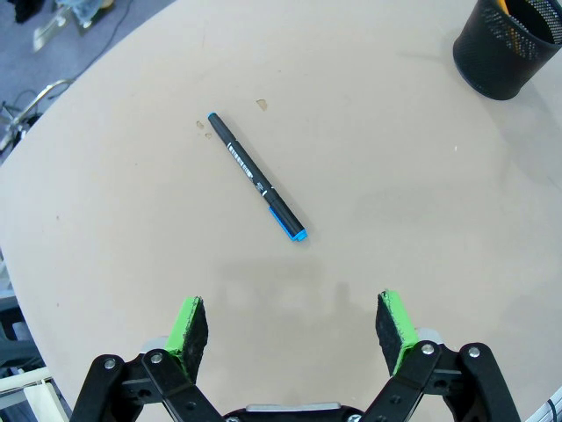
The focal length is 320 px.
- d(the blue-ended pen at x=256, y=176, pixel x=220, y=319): 11.5 cm
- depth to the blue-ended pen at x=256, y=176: 24.3 cm
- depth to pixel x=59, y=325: 25.6 cm
